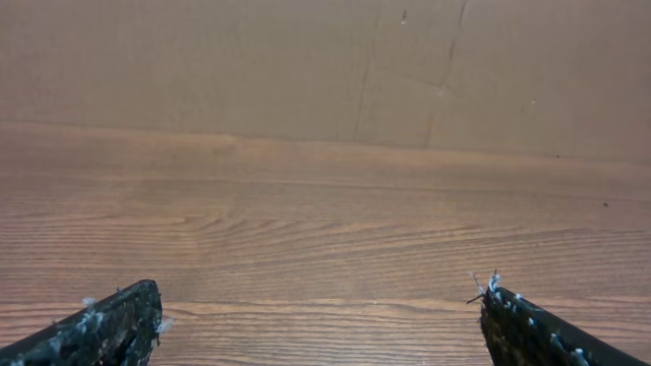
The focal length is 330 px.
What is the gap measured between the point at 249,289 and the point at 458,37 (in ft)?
1.723

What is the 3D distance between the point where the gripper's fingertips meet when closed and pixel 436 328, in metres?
0.241

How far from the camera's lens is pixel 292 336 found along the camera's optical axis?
271 mm

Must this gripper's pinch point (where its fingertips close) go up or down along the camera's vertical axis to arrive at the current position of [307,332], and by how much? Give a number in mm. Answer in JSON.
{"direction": "down", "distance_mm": 91}

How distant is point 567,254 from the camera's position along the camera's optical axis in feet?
1.339

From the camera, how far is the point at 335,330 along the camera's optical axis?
0.280 metres

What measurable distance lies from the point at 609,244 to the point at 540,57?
349mm

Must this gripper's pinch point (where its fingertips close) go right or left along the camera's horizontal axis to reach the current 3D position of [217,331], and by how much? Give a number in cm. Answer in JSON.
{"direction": "left", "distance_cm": 8.8}

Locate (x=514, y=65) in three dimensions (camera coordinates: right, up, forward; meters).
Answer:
(0.342, 0.215, 0.597)

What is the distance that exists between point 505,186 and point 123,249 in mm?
554

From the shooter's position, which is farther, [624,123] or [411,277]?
[624,123]

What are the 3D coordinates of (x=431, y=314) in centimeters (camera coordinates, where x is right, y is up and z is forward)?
(9.8, -12.2, 30.6)

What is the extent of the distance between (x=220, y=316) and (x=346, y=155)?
372 mm

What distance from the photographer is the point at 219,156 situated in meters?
0.531

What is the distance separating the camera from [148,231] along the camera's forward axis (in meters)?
0.360

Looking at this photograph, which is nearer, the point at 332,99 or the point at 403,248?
the point at 403,248

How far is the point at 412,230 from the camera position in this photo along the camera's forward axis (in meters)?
0.416

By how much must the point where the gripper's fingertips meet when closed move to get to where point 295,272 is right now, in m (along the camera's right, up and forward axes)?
(-0.030, -0.056, 0.237)

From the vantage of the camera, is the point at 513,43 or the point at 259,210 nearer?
the point at 259,210

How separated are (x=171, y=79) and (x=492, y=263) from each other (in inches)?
21.63

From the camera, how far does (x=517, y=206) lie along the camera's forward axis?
1.632 ft

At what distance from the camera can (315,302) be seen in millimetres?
304

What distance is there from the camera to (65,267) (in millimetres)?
304

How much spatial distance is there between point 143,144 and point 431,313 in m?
0.495

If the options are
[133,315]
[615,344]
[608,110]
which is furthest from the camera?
[608,110]

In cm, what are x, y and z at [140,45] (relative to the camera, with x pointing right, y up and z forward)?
(-29.4, 22.0, 51.9)

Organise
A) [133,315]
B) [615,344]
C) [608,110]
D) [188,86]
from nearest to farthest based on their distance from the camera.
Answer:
1. [133,315]
2. [615,344]
3. [188,86]
4. [608,110]
